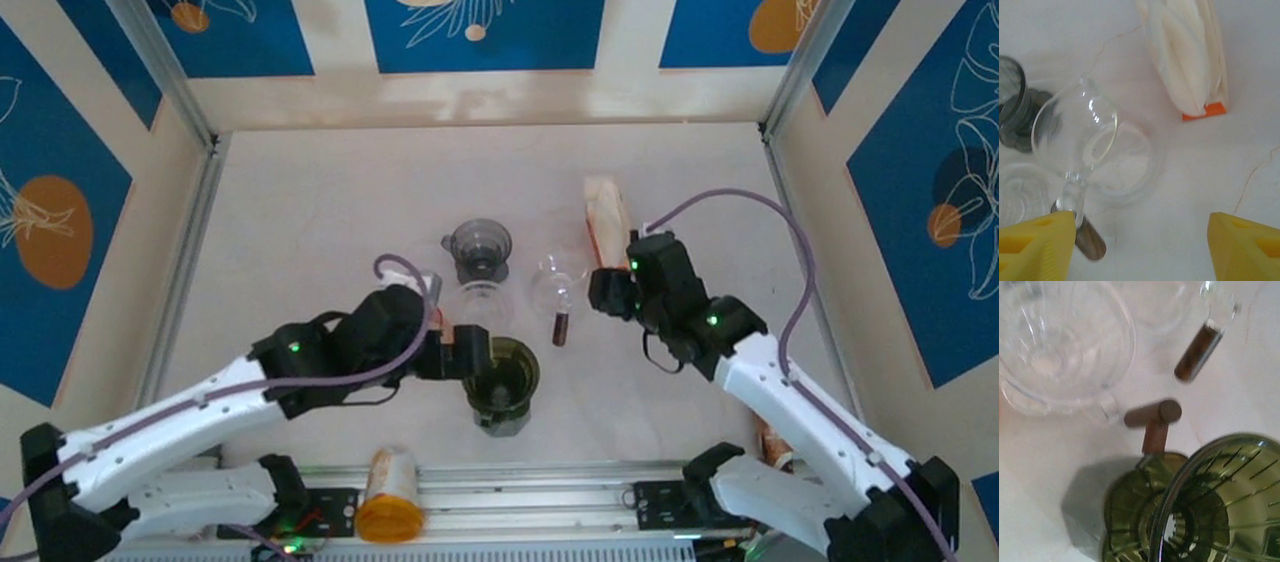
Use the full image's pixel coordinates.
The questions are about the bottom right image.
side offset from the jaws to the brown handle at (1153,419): 1 cm right
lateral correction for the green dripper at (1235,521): right
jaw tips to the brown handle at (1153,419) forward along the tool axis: 14 cm
